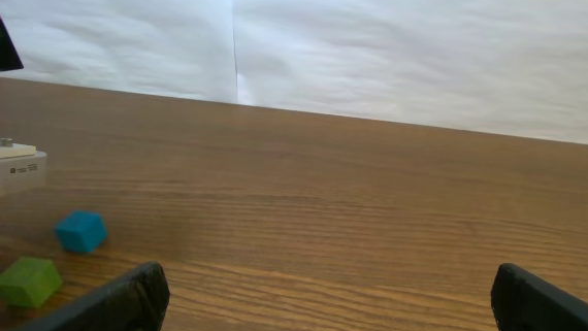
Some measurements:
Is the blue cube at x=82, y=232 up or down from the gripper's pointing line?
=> down
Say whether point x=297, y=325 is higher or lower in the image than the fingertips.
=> lower
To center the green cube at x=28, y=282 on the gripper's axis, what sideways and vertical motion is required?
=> 0.229 m left, then 0.116 m down
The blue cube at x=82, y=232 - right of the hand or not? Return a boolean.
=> false
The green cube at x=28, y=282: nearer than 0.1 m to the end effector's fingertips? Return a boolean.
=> false
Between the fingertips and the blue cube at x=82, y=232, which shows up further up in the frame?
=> the blue cube at x=82, y=232
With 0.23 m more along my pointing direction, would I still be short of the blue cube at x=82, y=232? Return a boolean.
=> false
